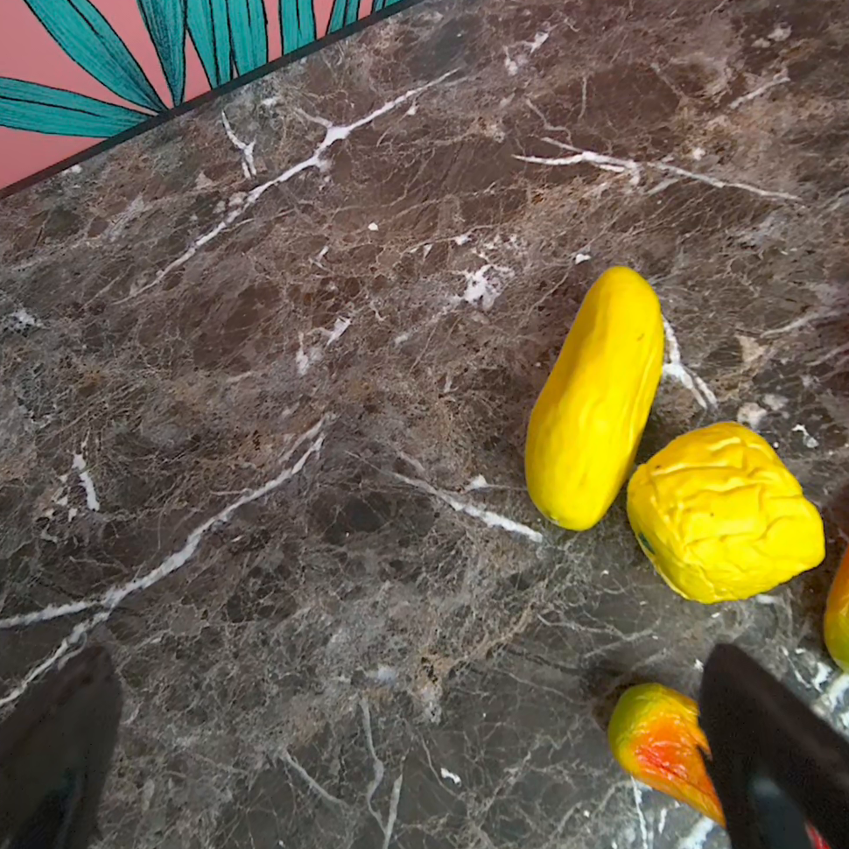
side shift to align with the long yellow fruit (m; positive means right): 0.083
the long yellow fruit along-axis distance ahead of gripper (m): 0.169
